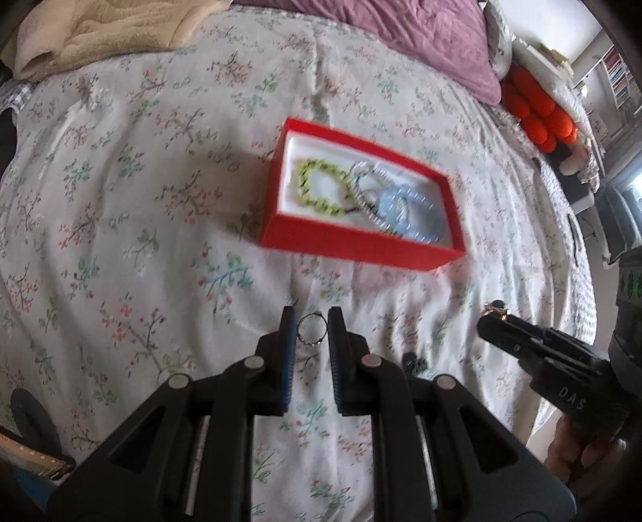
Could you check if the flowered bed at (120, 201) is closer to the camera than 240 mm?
yes

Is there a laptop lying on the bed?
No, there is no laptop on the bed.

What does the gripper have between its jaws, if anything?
It has a small silver-coloured ring between its jaw tips.

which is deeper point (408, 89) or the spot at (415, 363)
It's point (408, 89).

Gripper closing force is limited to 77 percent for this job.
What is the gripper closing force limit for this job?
77 percent

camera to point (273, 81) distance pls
Roughly 254 mm.

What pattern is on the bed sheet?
Small flowers and leafy sprigs

